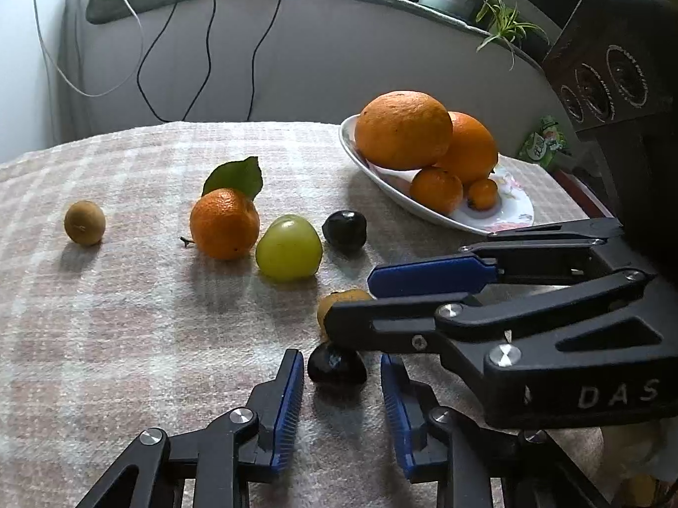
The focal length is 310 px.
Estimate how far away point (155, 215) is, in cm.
16.4
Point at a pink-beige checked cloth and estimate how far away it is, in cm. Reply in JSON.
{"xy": [112, 342], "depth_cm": 10.8}
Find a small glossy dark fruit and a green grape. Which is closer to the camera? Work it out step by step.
Small glossy dark fruit: at (344, 228), depth ~ 16.8 cm
Green grape: at (289, 253), depth ~ 14.1 cm
Compare the depths: 14.1 < 16.8
Answer: green grape
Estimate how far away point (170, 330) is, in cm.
12.2
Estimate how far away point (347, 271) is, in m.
0.172
